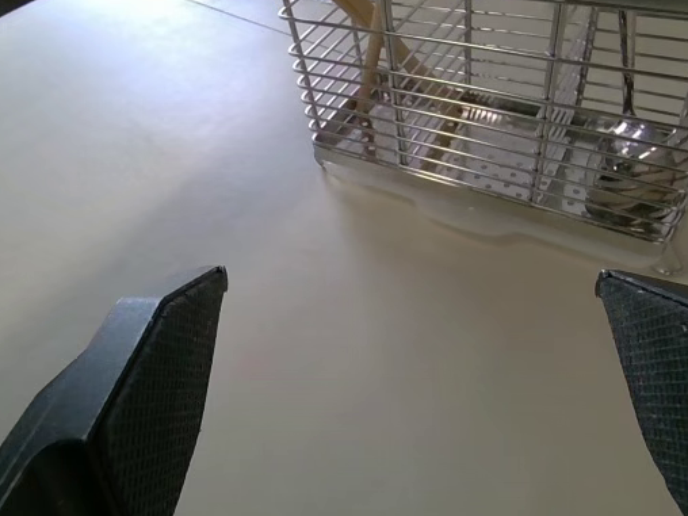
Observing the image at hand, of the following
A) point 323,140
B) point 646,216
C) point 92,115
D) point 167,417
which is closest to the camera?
point 167,417

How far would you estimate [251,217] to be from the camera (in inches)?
13.07

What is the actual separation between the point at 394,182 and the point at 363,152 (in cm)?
2.8

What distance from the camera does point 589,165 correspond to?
0.879 feet

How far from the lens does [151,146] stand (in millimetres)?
406

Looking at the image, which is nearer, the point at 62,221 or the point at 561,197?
the point at 561,197

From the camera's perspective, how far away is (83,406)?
2.32 inches

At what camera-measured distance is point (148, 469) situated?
0.218 feet

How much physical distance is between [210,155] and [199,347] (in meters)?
0.320

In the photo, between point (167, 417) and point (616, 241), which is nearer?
point (167, 417)

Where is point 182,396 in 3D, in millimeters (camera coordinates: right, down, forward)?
(-24, 20, 78)

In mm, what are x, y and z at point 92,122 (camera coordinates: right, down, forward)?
(-215, -116, 449)

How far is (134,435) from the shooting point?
0.207ft

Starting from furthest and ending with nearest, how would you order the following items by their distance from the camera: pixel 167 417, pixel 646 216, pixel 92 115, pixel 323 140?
1. pixel 92 115
2. pixel 323 140
3. pixel 646 216
4. pixel 167 417

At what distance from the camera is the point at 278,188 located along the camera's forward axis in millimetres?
346

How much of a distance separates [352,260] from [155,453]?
22.9 cm

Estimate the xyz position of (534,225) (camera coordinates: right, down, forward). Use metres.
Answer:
(0.100, -0.017, 0.282)

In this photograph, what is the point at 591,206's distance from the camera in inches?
10.51

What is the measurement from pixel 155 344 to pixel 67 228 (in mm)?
332

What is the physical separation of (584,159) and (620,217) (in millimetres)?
37

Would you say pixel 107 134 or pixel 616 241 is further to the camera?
pixel 107 134

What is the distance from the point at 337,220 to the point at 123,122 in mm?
236

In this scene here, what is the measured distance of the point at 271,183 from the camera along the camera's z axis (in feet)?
1.155
